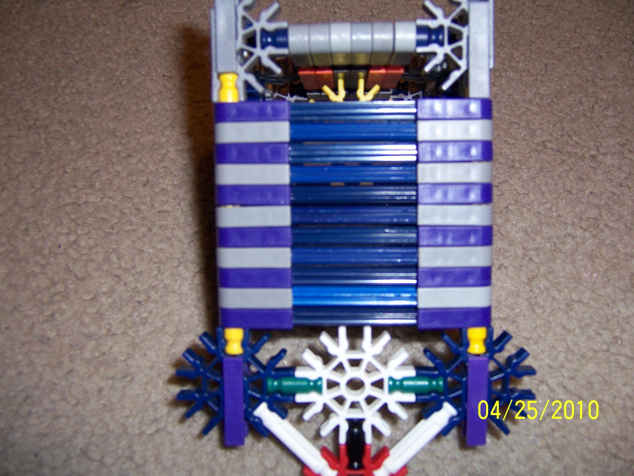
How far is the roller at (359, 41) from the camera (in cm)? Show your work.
Opposite edges: (287, 44), (415, 42)
Physical size: about 3.9 cm
Apparent size = sqrt((415 - 287)^2 + (44 - 42)^2) = 128 px
Focal length: about 600 px
Depth = focal length * physical size / apparent size = 600 * 3.9 / 128 = 18.3 cm
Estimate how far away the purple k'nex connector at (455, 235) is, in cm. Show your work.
Opposite edges: (417, 236), (492, 235)
Physical size: about 2.3 cm
Apparent size = sqrt((492 - 417)^2 + (236 - 235)^2) = 75 px
Depth = focal length * physical size / apparent size = 600 * 2.3 / 75 = 18.4 cm
